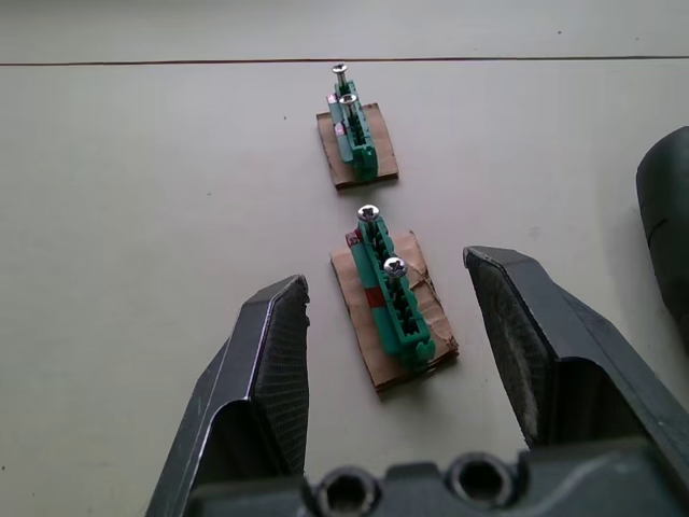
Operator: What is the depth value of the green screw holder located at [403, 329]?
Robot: The green screw holder located at [403, 329] sits about 11.7 centimeters away.
